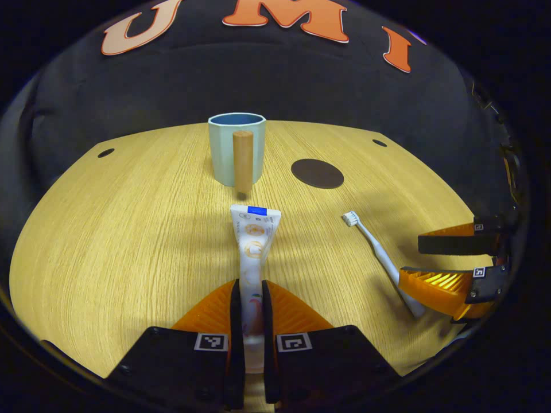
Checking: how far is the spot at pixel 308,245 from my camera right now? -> about 8.0 inches
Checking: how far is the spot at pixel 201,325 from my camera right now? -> about 2.9 inches
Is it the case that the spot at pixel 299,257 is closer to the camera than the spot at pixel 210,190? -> yep
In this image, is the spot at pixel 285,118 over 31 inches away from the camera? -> nope
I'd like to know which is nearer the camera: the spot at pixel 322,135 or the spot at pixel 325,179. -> the spot at pixel 325,179
